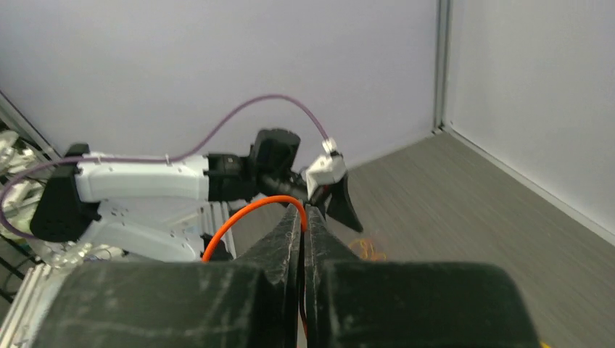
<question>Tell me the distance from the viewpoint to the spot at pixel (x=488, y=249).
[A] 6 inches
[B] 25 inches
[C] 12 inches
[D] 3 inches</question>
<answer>B</answer>
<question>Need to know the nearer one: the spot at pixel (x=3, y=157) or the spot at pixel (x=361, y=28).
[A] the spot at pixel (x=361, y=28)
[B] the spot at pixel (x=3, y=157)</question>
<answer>B</answer>
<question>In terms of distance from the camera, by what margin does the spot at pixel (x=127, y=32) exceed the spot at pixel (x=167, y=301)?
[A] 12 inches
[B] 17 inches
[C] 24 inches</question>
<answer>C</answer>
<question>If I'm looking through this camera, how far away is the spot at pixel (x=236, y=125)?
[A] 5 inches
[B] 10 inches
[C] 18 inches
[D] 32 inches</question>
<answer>D</answer>
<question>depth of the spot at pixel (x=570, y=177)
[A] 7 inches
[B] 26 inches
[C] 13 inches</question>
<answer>B</answer>
